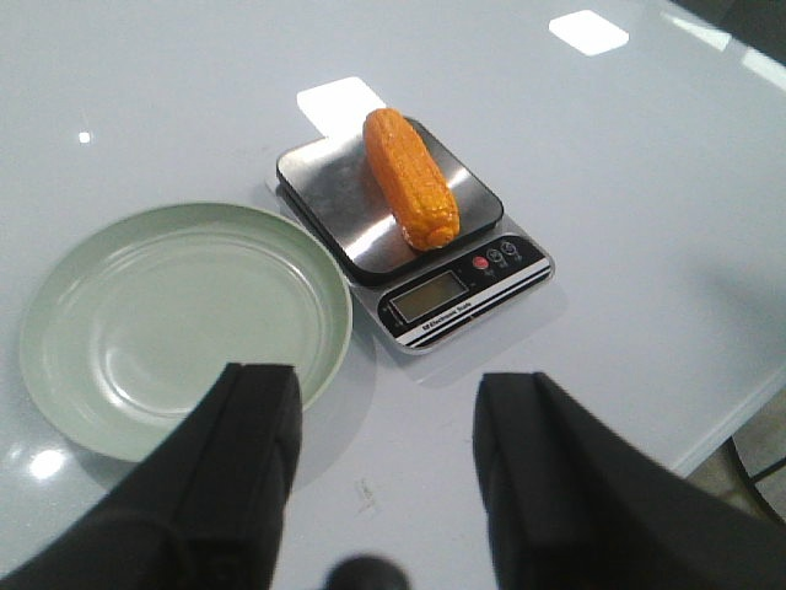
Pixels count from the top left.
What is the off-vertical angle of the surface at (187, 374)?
90 degrees
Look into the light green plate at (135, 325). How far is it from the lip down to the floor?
2.2 cm
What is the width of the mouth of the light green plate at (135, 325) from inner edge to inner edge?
18.1 cm
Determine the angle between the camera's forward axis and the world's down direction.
38 degrees
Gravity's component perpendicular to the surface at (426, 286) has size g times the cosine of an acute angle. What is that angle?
3 degrees
